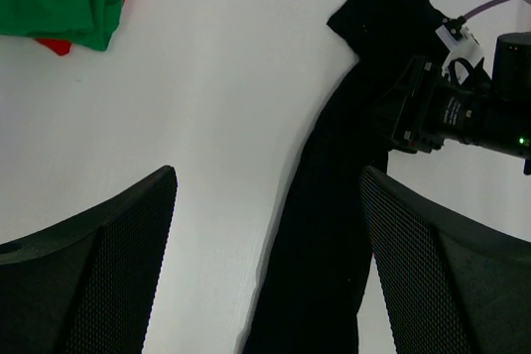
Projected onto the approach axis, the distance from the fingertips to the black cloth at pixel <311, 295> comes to 2.4 inches.
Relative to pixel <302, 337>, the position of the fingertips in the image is higher.
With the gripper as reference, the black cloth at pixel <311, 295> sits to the right.
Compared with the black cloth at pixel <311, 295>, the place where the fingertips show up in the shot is higher.
